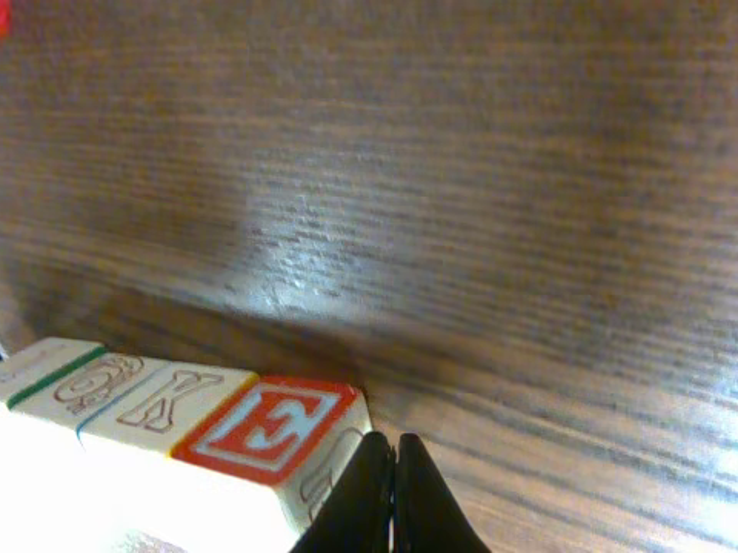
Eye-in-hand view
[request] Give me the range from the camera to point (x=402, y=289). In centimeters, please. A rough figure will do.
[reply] 9
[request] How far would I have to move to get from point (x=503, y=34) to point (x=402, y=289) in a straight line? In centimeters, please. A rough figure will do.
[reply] 5
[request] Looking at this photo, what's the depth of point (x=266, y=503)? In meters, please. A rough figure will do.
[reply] 0.09
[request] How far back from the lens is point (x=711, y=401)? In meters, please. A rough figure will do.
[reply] 0.07
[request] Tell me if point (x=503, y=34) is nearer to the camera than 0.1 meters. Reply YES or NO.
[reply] YES
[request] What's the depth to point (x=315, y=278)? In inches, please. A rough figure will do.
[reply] 4
